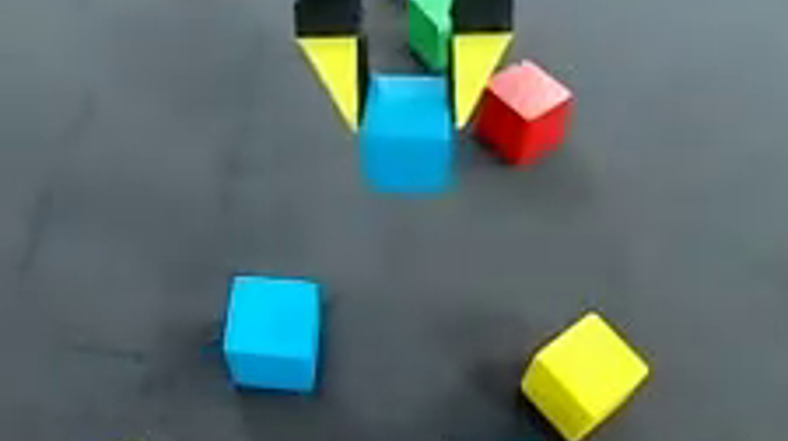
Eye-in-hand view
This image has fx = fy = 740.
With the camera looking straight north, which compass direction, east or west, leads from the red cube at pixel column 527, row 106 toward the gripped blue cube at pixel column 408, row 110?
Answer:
West.
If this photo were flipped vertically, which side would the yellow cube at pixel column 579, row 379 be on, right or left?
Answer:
Right.
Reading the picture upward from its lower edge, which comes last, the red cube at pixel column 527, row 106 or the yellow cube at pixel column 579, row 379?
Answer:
The red cube.
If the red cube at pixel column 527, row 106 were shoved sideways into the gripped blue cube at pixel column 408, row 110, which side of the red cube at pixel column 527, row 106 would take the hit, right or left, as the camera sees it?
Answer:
Left.
